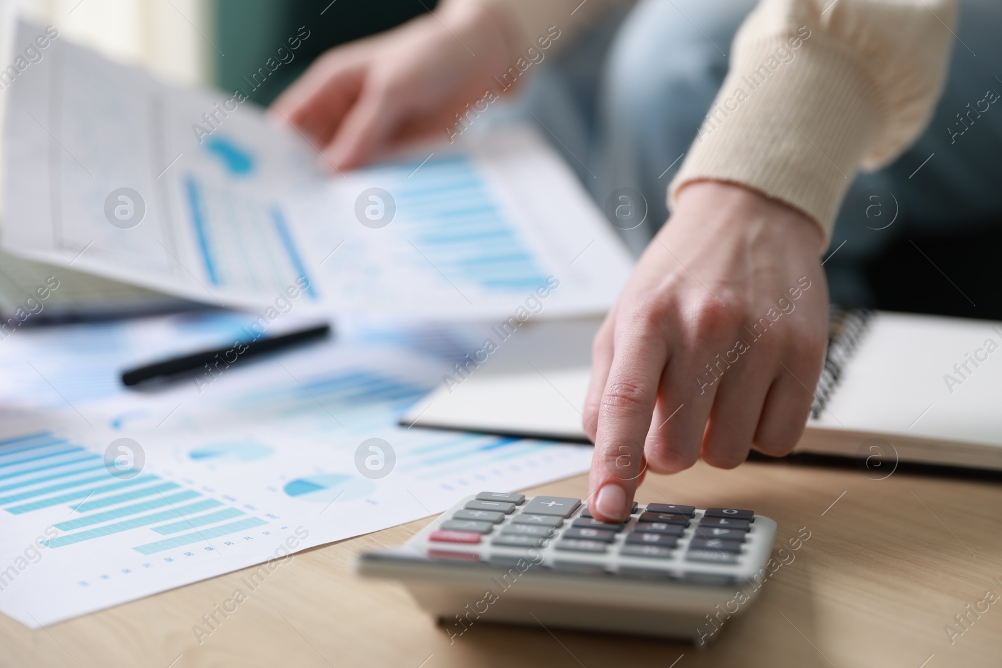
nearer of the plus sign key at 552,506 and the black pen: The plus sign key
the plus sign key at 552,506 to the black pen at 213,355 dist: 30 centimeters
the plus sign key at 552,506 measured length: 2 centimeters
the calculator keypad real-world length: 10 centimeters
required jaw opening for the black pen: 1 centimeter
